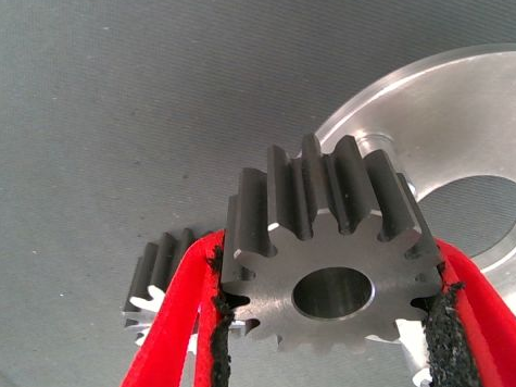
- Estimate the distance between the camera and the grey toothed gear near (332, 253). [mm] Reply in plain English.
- The grey toothed gear near (332, 253) appears at a camera distance of 72 millimeters.
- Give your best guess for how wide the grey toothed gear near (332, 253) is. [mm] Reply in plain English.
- Side to side, the width of the grey toothed gear near (332, 253) is about 38 millimeters.
